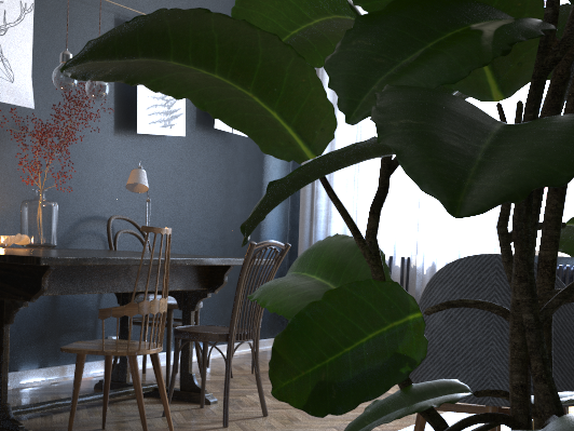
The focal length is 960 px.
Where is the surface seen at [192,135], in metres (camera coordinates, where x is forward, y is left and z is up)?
(6.25, 0.61, 0.51)

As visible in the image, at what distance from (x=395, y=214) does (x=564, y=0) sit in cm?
185

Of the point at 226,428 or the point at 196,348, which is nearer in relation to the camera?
the point at 226,428

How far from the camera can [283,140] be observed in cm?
82

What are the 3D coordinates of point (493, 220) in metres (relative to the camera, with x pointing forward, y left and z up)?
(6.37, -1.38, -0.04)

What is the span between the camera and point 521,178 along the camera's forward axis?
0.40 metres

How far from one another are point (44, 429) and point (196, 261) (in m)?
0.94

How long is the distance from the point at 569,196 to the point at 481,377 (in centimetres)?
397

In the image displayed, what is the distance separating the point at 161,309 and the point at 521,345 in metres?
3.11

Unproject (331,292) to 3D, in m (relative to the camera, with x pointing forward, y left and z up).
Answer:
(0.75, -0.04, -0.06)

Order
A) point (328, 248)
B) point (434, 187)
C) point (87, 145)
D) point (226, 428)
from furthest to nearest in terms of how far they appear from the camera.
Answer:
1. point (87, 145)
2. point (226, 428)
3. point (328, 248)
4. point (434, 187)

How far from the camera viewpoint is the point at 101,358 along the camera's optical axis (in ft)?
18.1

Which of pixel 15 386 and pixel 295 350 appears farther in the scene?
pixel 15 386

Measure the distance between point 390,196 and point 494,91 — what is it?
598 centimetres

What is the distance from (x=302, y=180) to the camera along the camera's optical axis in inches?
27.9

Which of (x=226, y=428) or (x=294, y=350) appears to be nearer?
(x=294, y=350)

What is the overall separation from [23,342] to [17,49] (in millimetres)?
1488

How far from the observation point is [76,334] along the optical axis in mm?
5336

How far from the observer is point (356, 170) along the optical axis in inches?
271

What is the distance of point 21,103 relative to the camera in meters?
4.81

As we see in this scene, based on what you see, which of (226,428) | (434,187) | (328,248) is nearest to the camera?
(434,187)

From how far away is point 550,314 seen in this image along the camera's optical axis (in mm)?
663

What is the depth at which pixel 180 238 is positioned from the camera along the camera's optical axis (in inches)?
243
